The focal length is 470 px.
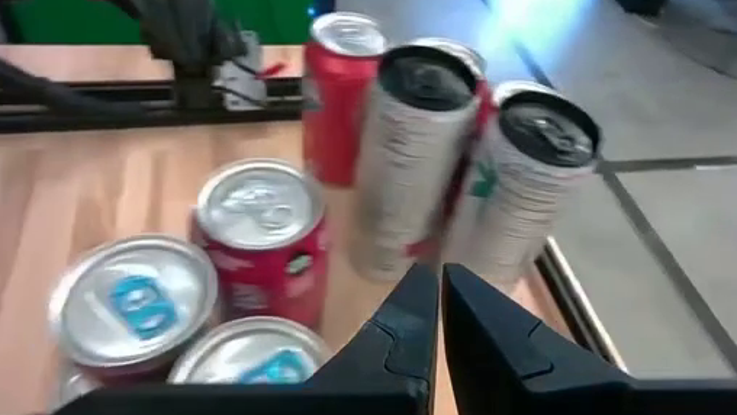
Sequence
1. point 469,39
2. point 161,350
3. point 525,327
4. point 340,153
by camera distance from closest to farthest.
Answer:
point 525,327 → point 161,350 → point 340,153 → point 469,39

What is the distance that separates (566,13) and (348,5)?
136.9 cm

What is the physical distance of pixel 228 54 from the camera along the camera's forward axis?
59.6cm

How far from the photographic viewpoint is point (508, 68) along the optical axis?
2371 mm

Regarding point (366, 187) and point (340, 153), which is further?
point (340, 153)

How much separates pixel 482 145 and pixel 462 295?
160 millimetres

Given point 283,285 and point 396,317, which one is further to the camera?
point 283,285

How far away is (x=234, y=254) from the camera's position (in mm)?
202

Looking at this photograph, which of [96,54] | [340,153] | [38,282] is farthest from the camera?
[96,54]

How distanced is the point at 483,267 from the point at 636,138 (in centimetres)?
221.2

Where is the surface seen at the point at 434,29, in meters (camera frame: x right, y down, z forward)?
(0.362, -0.966, 2.540)

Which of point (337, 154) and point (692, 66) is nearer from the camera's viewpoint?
point (337, 154)

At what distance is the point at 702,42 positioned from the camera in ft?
9.21

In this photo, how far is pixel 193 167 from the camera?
0.58 metres

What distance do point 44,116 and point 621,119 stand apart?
90.20 inches

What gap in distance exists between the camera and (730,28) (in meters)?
2.81

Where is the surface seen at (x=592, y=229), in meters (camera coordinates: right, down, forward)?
(0.842, 0.084, 1.708)

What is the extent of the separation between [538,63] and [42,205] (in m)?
2.42

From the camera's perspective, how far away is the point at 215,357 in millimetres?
159

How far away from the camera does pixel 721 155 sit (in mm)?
2079

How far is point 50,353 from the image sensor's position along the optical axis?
0.43 meters

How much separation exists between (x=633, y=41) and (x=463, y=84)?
3.07m

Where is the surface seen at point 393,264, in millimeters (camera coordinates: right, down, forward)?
(18, 38, 318)
